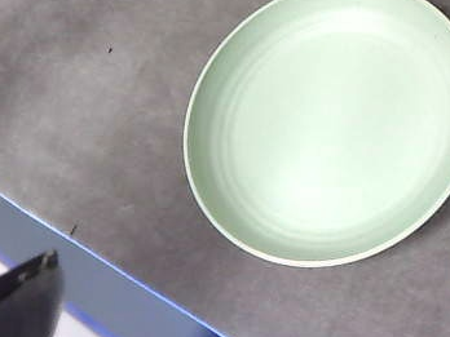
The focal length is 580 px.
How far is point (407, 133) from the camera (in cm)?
37.5
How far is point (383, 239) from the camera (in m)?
0.341
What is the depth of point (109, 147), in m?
0.470
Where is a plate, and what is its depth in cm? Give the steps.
Pixel: (336, 123)
Opposite edges: (221, 234), (443, 13)
Apparent size = √((443 − 221)² + (234 − 13)²) = 313 px
Real size ≈ 20.0 cm
Distance from the camera = focal length × real size ÷ apparent size = 580 × 20.0 ÷ 313 = 37.1 cm
